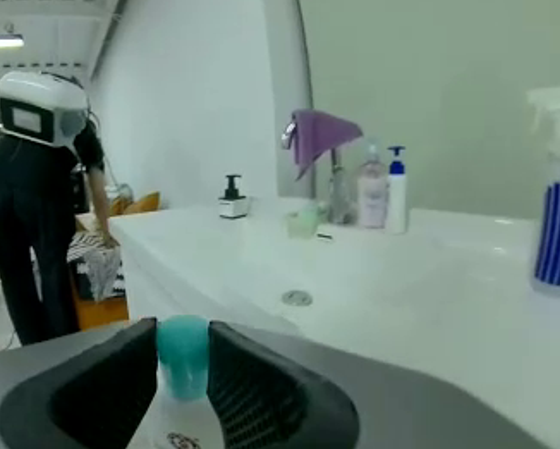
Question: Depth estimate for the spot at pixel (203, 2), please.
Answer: 37.5 inches

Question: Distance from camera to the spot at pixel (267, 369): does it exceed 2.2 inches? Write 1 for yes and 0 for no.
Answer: 1

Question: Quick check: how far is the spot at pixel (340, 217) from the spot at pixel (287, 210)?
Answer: 7.3 inches

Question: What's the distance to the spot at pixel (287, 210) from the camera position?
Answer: 31.4 inches

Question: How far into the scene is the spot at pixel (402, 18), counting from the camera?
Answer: 25.4 inches

